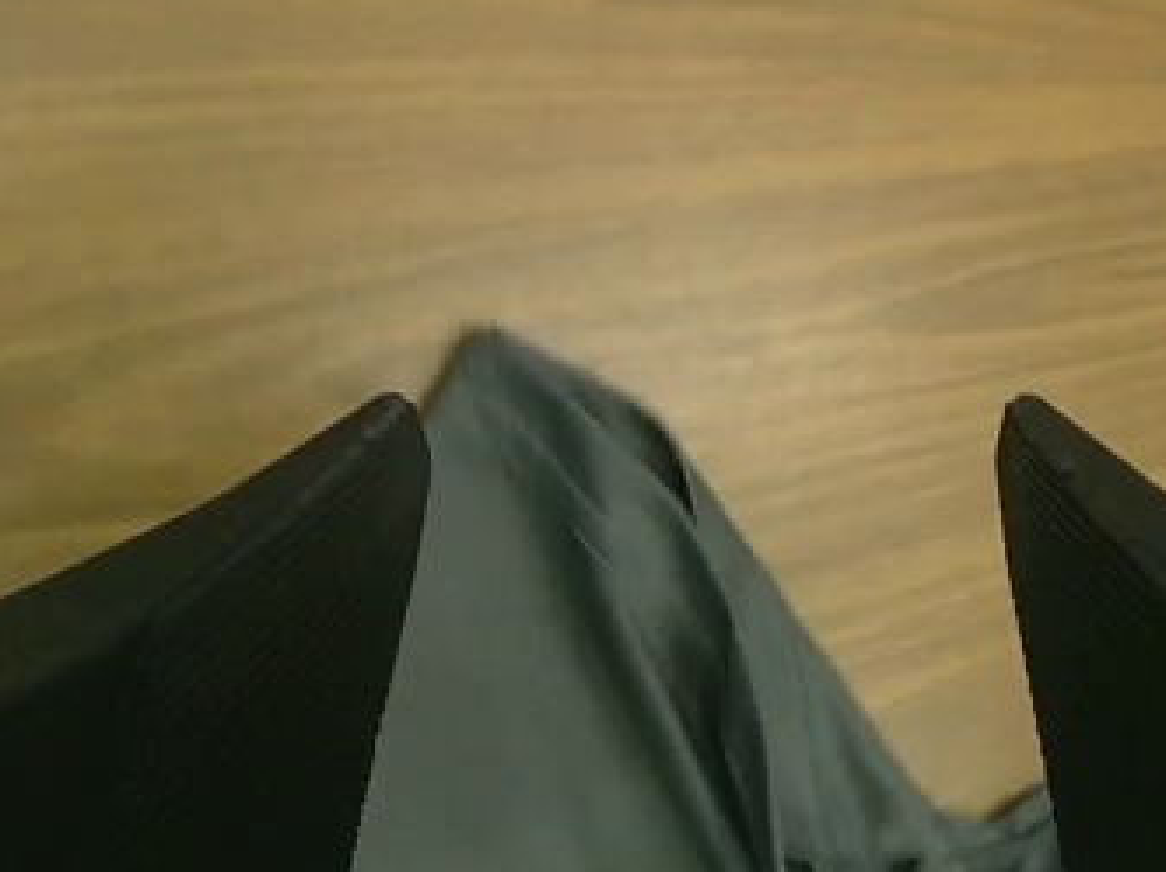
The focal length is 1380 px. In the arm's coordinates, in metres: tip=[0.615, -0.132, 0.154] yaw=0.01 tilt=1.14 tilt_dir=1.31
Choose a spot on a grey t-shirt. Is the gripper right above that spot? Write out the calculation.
Grey t-shirt: at (544, 796)
Where the gripper would land: (416, 463)
Error right in the image ≈ 0.027 m
Error up in the image ≈ -0.059 m
Image right, in the arm's axes = (cos(yaw), sin(yaw)) = (cos(0.01), sin(0.01)) = (1.000, 0.010)
Image up, in the arm's axes = (-sin(yaw), cos(yaw)) = (-0.010, 1.000)
Move = error right · image right + error up · image up = 0.027 · (1.000, 0.010) + (-0.059) · (-0.010, 1.000) = (0.028, -0.059) m
New position = tip + move = (0.615, -0.132) + (0.028, -0.059) = (0.643, -0.191) m
Length of the move = √(0.028² + (-0.059)²) = 0.065 m
Lined up (within 0.02 m)? 0.065 ≥ 0.02, so no
